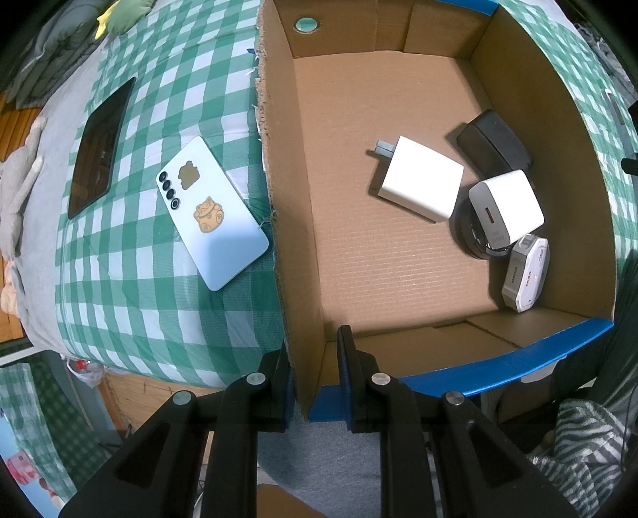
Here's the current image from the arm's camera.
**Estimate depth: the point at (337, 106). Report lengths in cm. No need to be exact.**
19 centimeters.

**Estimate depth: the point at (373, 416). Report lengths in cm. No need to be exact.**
6 centimeters.

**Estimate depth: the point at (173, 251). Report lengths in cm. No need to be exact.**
21 centimeters.

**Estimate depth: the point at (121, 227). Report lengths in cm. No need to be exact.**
22 centimeters.

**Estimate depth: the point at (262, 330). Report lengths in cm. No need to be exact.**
20 centimeters.

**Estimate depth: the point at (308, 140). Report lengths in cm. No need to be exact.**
20 centimeters.

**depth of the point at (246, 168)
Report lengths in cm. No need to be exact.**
20 centimeters.

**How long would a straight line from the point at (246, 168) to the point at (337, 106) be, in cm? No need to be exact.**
11 centimeters.

